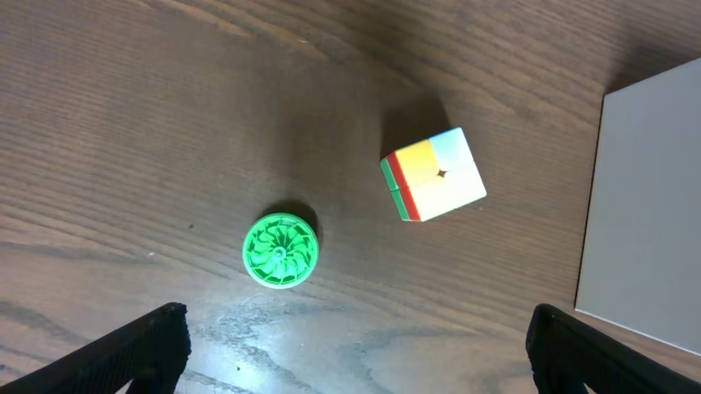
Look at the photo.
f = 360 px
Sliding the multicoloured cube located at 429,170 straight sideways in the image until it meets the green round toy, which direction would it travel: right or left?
Left.
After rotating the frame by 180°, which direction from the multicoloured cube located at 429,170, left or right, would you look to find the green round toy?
Right.
